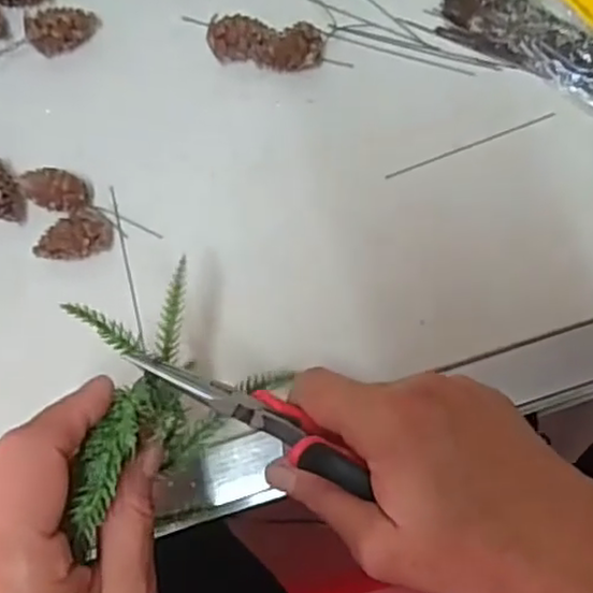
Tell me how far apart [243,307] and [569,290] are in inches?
6.78

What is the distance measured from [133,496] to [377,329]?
0.157 metres

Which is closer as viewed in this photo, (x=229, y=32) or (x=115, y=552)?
(x=115, y=552)

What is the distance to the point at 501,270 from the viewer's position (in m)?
0.378

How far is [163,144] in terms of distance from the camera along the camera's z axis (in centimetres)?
40.2

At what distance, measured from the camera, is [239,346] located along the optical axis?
14.55 inches

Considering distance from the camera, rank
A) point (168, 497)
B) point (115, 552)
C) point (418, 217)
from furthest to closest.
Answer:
1. point (418, 217)
2. point (168, 497)
3. point (115, 552)

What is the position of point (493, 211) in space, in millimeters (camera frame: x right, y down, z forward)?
(108, -47, 388)

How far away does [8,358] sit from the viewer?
388 millimetres

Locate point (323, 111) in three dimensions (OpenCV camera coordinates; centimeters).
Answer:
(1.6, -10.1, 40.1)

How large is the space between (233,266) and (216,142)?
0.070 m

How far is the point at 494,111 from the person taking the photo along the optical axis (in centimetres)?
39.7

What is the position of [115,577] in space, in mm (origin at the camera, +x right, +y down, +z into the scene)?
(-61, 95, 244)

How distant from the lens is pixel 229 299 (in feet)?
1.240

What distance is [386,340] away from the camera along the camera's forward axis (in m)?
0.368

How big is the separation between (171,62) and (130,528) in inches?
10.35

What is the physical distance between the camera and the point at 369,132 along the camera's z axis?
397 mm

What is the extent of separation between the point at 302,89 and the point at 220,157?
0.195 ft

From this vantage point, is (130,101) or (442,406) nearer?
(442,406)

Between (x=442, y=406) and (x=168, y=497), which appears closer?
(x=442, y=406)

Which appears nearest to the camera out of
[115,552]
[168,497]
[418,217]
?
[115,552]

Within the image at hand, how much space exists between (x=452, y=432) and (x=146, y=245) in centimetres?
20.7

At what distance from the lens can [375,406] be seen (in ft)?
0.847
